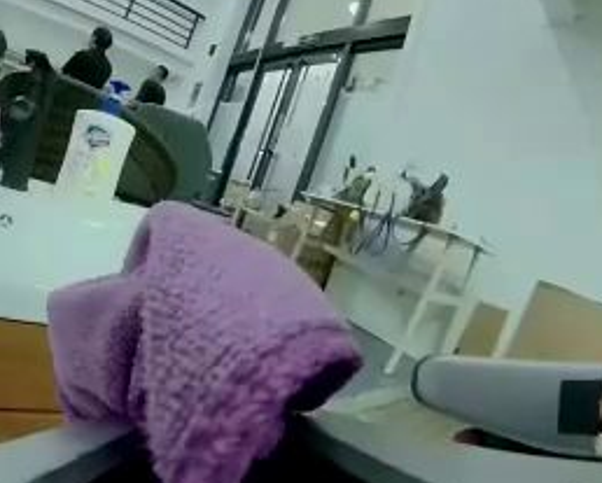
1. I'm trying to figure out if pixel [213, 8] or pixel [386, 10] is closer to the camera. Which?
pixel [386, 10]
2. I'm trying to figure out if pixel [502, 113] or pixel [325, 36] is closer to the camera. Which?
pixel [502, 113]
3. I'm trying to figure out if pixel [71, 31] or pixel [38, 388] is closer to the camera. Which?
pixel [38, 388]
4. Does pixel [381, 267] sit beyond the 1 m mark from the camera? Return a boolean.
true
